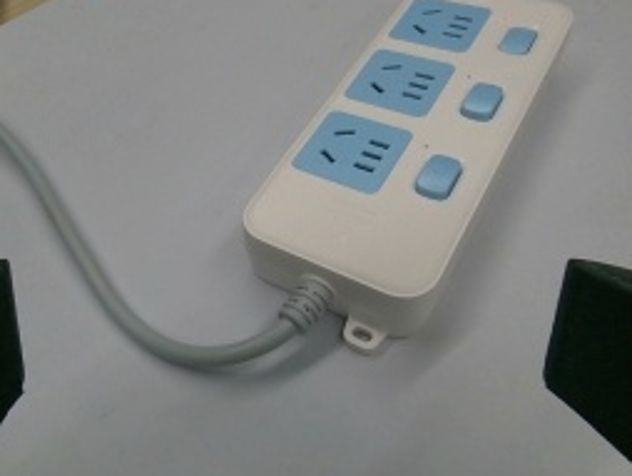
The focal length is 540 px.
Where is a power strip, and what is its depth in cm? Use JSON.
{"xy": [362, 208], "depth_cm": 18.5}
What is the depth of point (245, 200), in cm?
23.4
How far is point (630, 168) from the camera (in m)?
0.207
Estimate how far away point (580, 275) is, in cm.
8.5
